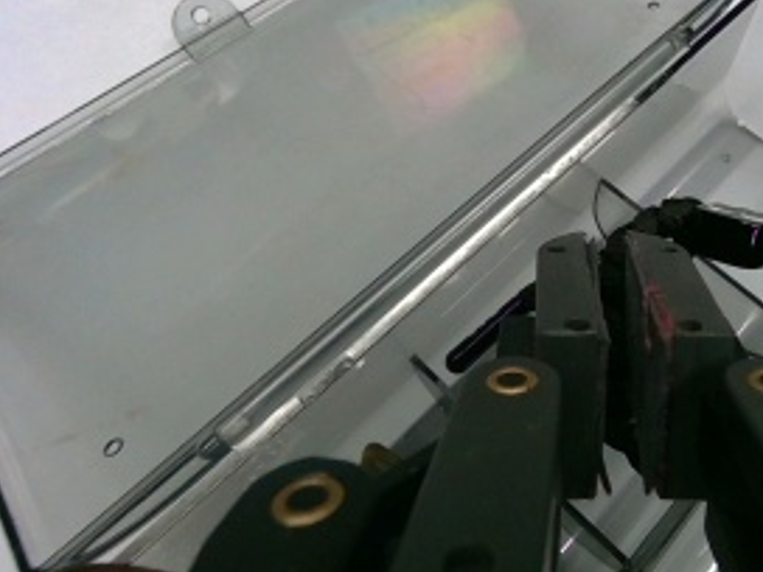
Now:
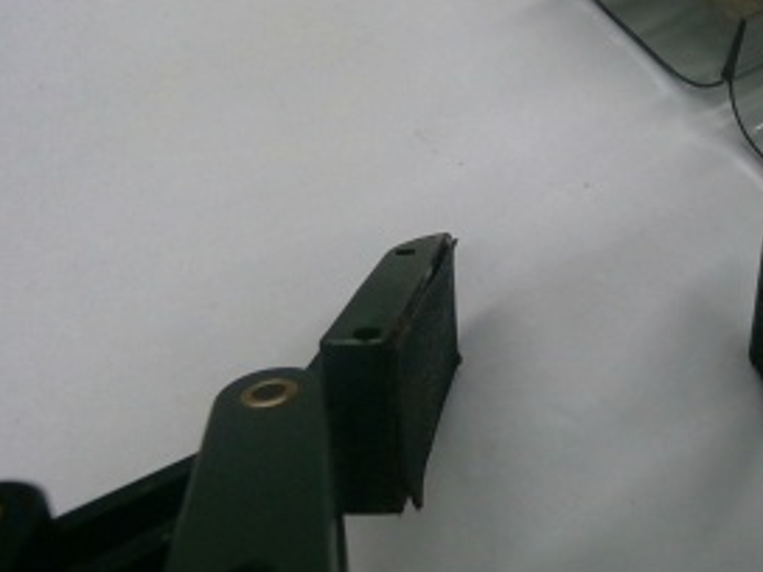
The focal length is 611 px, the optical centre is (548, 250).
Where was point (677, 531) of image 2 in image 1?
out of view
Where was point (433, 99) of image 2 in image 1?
out of view
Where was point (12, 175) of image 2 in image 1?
out of view
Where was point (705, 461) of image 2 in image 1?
out of view
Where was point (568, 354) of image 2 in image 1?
out of view
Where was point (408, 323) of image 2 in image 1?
on the gripper
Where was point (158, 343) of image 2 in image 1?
out of view
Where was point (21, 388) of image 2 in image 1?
out of view
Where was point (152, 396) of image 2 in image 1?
out of view
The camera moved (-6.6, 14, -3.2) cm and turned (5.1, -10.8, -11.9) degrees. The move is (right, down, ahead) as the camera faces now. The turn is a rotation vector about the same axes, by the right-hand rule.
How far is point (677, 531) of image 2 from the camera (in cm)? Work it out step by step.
Match in image 1: out of view, so can't triangulate
Estimated depth ≈ 9.2 cm
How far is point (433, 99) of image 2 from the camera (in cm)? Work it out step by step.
Match in image 1: out of view, so can't triangulate
Estimated depth ≈ 13.8 cm
